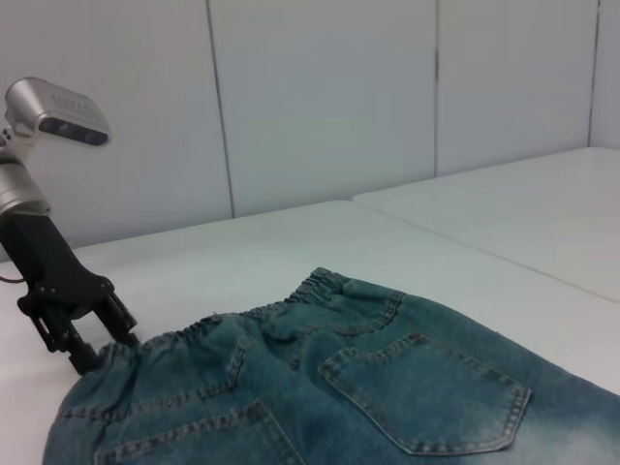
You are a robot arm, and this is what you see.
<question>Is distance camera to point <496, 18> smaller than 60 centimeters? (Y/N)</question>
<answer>N</answer>
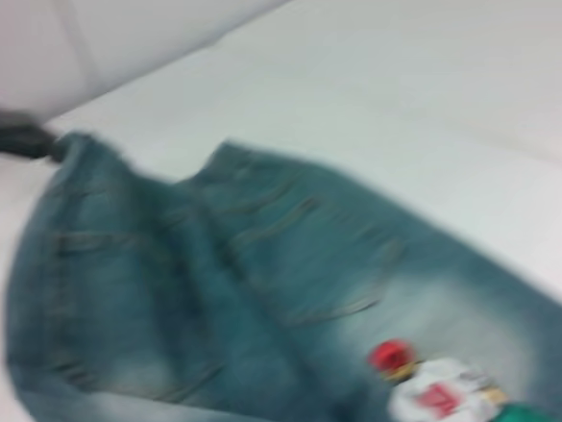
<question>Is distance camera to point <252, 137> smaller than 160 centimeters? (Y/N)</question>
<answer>Y</answer>
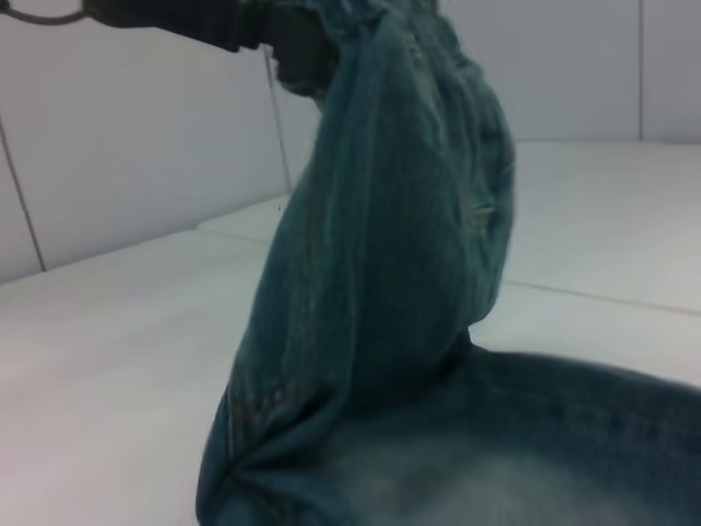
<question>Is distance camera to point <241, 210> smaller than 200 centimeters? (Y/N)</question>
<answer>Y</answer>
